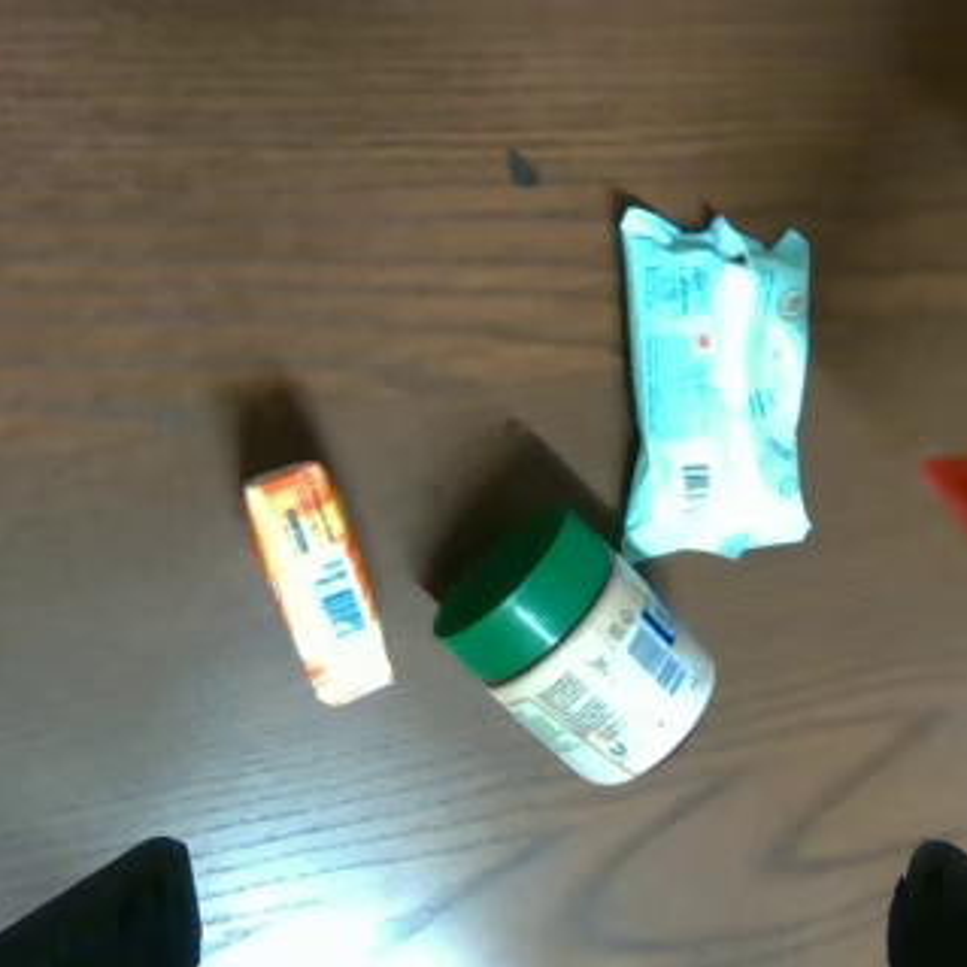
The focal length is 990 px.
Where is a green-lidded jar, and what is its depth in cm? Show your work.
Pixel: (562, 632)
Edges: (515, 715), (643, 586)
Span in the image = √((643 − 515)² + (715 − 586)²) = 182 px
Physical span ≈ 6.2 cm
Distance = focal length × physical span ÷ span in the image = 990 × 6.2 ÷ 182 = 33.7 cm
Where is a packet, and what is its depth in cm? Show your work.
Pixel: (716, 289)
Edges: (715, 222), (715, 553)
Span in the image = 553 − 222 = 331 px
Physical span ≈ 13.0 cm
Distance = focal length × physical span ÷ span in the image = 990 × 13.0 ÷ 331 = 38.9 cm
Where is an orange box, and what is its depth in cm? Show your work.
Pixel: (310, 559)
Edges: (278, 472), (363, 693)
Span in the image = √((363 − 278)² + (693 − 472)²) = 237 px
Physical span ≈ 7.4 cm
Distance = focal length × physical span ÷ span in the image = 990 × 7.4 ÷ 237 = 30.9 cm
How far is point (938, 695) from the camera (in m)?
0.46
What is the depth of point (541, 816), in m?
0.40
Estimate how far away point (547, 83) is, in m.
0.37
